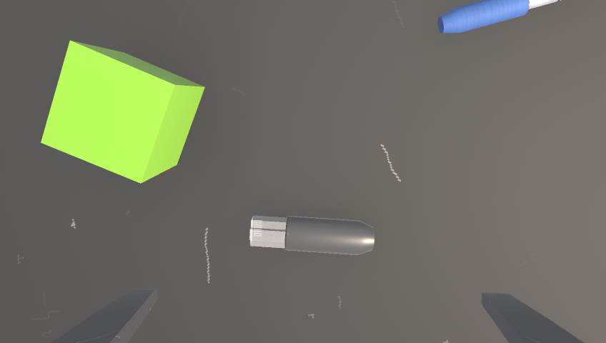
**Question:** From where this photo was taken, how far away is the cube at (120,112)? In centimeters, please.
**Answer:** The cube at (120,112) has a depth from the camera of 12.9 centimetres.

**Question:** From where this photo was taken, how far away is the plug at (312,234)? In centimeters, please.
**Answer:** The plug at (312,234) has a depth from the camera of 16.0 centimetres.

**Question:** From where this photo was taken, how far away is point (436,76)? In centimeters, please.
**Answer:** Point (436,76) has a depth from the camera of 15.9 centimetres.

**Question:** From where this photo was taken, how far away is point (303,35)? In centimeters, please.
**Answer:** Point (303,35) has a depth from the camera of 15.8 centimetres.

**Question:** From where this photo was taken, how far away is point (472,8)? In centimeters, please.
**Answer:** Point (472,8) has a depth from the camera of 14.5 centimetres.

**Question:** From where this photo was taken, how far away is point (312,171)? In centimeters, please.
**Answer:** Point (312,171) has a depth from the camera of 16.9 centimetres.

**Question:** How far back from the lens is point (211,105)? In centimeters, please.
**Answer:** From the lens, point (211,105) is about 16.4 centimetres away.

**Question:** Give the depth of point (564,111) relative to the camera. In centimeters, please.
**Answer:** Point (564,111) lies at roughly 16.1 centimetres from the camera.

